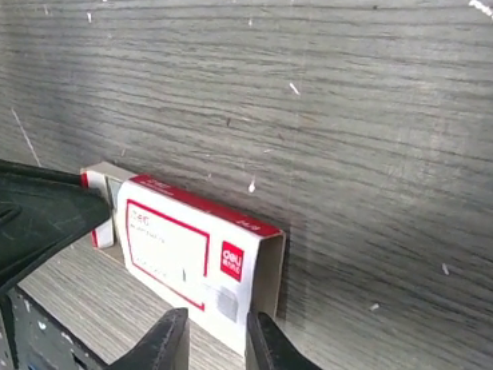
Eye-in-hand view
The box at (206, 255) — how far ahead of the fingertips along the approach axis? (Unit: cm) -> 2.0
